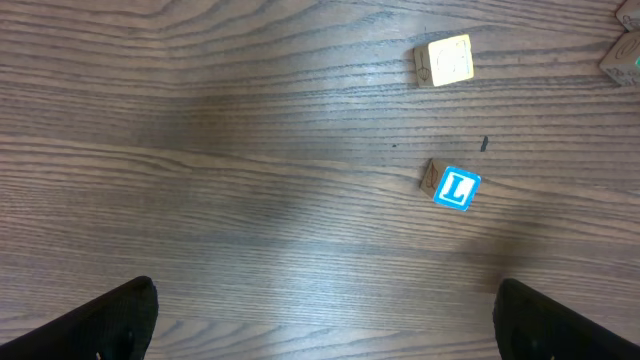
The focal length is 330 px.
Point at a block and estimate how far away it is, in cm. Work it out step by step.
Position in the image: (443, 58)
Edge pixels: (416, 67), (471, 56)
Span in pixels = √((471 - 416)² + (67 - 56)²) = 56 px
Real span ≈ 3.8 cm
Depth = focal length · real span / span in pixels = 330 · 3.8 / 56 = 22.4 cm
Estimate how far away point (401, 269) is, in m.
0.303
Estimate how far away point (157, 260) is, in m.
0.285
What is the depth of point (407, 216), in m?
0.288
